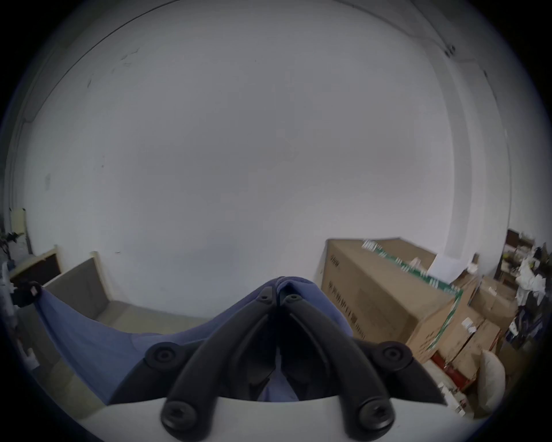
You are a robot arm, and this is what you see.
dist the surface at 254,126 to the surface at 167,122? 45.2 cm
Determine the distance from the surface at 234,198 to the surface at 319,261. 54.8 cm
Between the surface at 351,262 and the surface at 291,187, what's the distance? 42.0 cm
